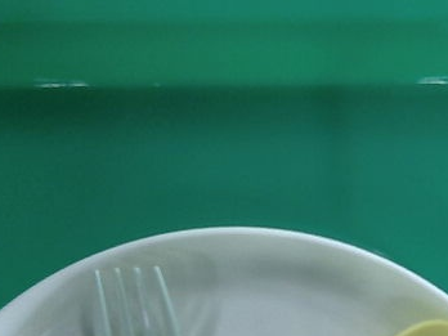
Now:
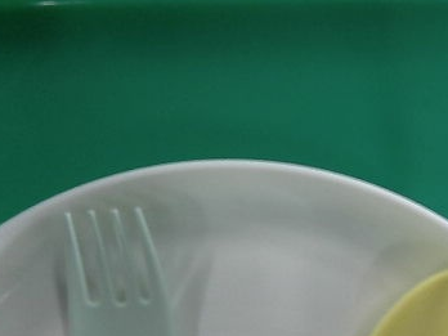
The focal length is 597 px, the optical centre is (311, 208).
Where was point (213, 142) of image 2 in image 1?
[221, 205]
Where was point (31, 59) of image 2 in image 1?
[64, 132]
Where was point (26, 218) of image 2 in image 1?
[61, 274]
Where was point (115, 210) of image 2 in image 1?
[137, 268]
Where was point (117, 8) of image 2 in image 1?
[140, 89]
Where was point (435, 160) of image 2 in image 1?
[415, 221]
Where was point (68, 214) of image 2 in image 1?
[97, 271]
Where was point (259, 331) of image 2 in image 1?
out of view
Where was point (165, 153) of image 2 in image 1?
[180, 214]
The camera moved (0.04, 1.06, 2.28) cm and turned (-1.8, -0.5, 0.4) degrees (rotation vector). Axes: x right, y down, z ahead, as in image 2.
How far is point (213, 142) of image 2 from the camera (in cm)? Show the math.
Same point in image 1: (221, 205)
Lens distortion: small
Corrected for the turn = (221, 205) rotated by (1.8, 0.5, -0.4) degrees = (226, 187)
Shift in y = 187 - 142 = 45 px
Pixels from centre = 187 - 208 = -21 px
Depth = (focal length · move down - pixels from centre · move ahead) / shift = (597 · 1.06 - (-21) · 2.28) / 45 = (632.82 - (-47.88)) / 45 = 680.7 / 45 = 15.1 cm
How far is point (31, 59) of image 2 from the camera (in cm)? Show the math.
Same point in image 1: (64, 132)
Lens distortion: small
Corrected for the turn = (64, 132) rotated by (1.8, 0.5, -0.4) degrees = (68, 115)
Shift in y = 115 - 59 = 56 px
Pixels from centre = 115 - 208 = -93 px
Depth = (focal length · move down - pixels from centre · move ahead) / shift = (597 · 1.06 - (-93) · 2.28) / 56 = (632.82 - (-212.04)) / 56 = 844.86 / 56 = 15.1 cm
